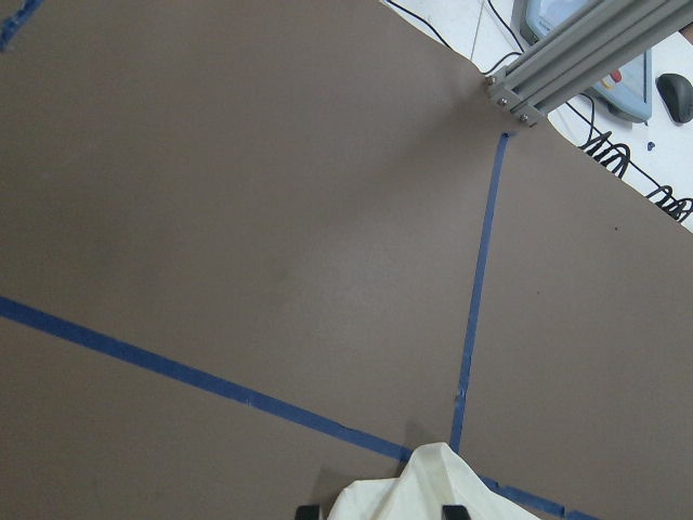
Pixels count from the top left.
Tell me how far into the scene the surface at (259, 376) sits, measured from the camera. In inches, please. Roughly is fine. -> 13
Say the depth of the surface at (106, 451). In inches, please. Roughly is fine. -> 11
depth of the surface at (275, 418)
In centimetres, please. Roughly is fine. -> 33
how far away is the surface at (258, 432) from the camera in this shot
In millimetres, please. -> 317
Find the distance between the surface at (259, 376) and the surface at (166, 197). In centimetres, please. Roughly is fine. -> 13
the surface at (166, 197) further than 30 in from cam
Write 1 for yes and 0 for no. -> 0
